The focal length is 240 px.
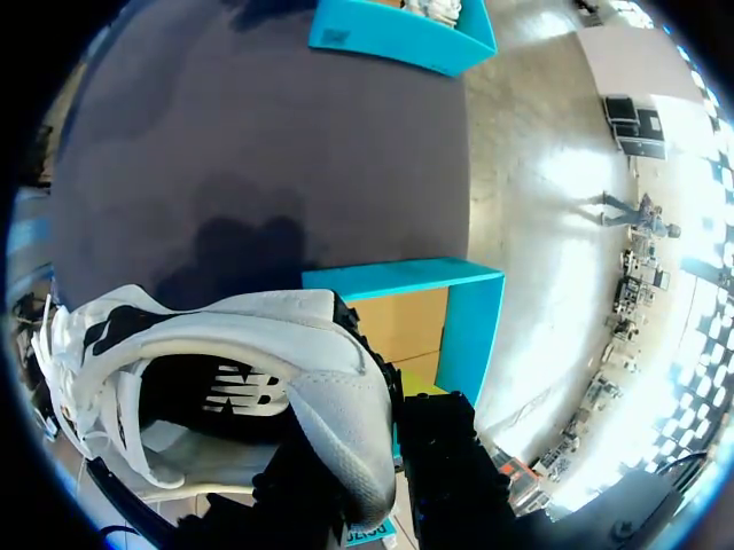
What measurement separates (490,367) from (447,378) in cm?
186.8

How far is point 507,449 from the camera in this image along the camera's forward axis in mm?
3384

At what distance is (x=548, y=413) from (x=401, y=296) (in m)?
5.700

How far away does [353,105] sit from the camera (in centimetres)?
32.2

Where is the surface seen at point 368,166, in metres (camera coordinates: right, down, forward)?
(-0.024, -0.189, 0.365)

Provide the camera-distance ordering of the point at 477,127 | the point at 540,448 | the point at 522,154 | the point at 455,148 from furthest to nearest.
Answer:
the point at 540,448 > the point at 522,154 > the point at 477,127 > the point at 455,148

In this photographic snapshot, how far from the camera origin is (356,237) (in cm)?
39.2

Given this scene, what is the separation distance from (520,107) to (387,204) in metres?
2.068

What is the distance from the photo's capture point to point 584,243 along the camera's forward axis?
244.9 centimetres

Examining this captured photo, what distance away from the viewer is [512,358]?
2199 millimetres

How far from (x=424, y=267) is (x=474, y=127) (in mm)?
1475

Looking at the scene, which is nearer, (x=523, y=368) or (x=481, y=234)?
(x=481, y=234)

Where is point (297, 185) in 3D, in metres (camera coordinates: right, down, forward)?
(-0.130, -0.147, 0.330)

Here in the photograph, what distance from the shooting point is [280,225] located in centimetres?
33.8

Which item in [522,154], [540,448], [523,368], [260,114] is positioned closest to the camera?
[260,114]

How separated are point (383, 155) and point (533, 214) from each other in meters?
1.945

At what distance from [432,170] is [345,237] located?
0.208m

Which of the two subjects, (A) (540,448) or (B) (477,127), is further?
(A) (540,448)

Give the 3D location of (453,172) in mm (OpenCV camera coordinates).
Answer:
(139, -217, 430)

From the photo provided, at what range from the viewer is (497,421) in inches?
102.42

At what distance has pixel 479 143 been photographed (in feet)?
4.443

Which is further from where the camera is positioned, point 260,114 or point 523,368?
point 523,368

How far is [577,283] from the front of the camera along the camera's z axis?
258.7 cm
